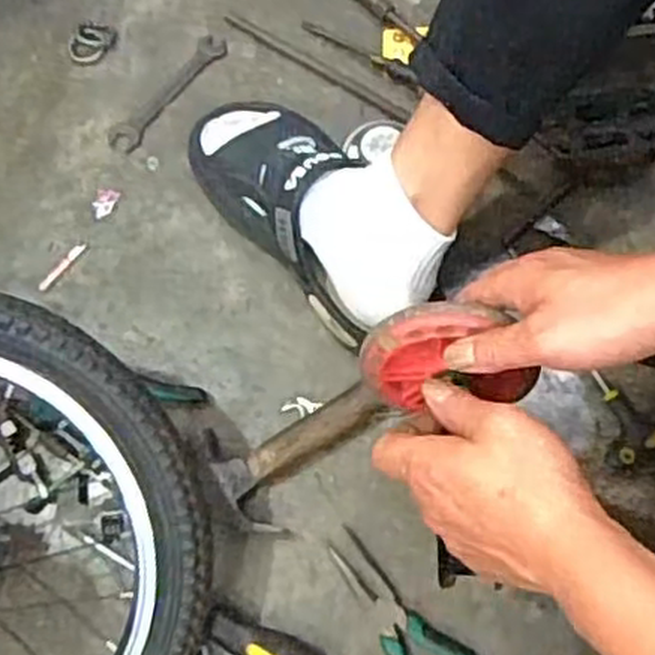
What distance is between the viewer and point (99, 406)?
609 mm

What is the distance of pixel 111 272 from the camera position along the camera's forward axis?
2.606 feet

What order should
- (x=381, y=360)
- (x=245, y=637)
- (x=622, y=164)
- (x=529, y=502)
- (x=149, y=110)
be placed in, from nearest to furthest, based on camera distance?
(x=529, y=502) < (x=381, y=360) < (x=245, y=637) < (x=622, y=164) < (x=149, y=110)

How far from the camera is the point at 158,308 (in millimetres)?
781

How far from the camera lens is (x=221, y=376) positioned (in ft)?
2.476

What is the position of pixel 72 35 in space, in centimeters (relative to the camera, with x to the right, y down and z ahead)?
(-24.5, -28.3, 85.3)

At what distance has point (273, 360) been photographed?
75.8 cm

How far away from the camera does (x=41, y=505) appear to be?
2.416 feet

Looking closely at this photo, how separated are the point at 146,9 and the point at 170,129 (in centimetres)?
13.6

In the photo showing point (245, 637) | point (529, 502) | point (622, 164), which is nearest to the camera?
point (529, 502)

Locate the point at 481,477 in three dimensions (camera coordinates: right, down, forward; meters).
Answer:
(0.076, 0.073, 0.431)

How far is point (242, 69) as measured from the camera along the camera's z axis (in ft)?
2.752

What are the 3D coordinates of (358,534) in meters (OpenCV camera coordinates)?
(0.026, 0.163, 0.706)

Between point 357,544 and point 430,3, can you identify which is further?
point 430,3

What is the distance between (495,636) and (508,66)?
0.421 metres

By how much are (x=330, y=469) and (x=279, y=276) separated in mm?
175

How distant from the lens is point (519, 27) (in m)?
0.536

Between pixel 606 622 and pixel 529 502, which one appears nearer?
pixel 606 622

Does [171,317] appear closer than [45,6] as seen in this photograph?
Yes

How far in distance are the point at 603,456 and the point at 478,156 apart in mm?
275

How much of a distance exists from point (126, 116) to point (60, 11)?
0.134 meters

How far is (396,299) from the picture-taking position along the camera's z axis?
2.202 ft

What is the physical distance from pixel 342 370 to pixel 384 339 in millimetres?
249
